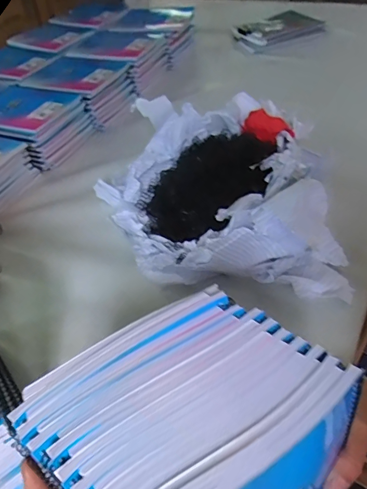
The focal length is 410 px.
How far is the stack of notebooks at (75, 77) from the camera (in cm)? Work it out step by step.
Opposite edges: (46, 65), (129, 111)
True span ≈ 21.6 cm
Span in pixels = √((129 - 46)² + (111 - 65)²) = 95 px
Distance = focal length · true span / span in pixels = 410 · 21.6 / 95 = 93.2 cm
